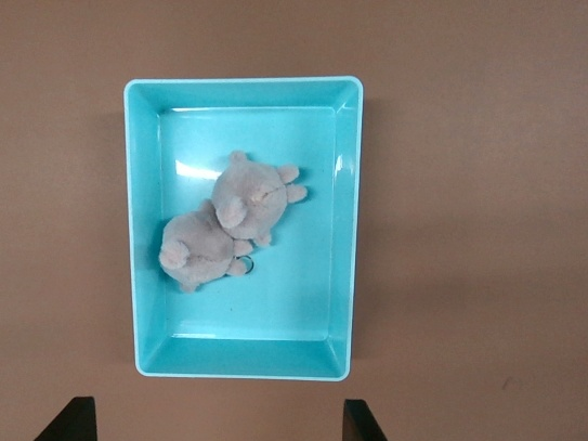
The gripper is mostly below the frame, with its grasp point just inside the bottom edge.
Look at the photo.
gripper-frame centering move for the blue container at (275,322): 4.9 centimeters to the right, 5.0 centimeters down.
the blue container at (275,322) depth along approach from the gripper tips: 39.8 centimeters.
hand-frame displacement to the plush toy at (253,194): 1.8 centimeters to the right, 11.2 centimeters up, 30.6 centimeters forward.
